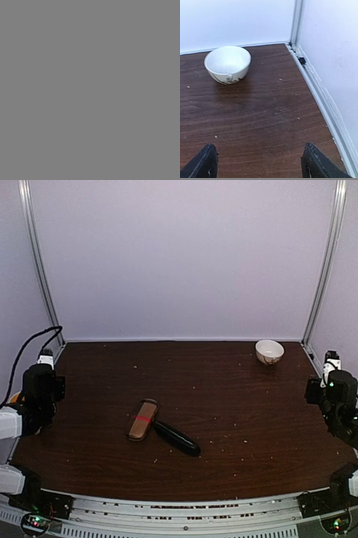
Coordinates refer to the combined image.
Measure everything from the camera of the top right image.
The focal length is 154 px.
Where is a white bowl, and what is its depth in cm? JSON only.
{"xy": [228, 64], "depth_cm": 42.8}
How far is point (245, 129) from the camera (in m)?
0.314
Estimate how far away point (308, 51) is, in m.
0.505
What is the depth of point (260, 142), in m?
0.291
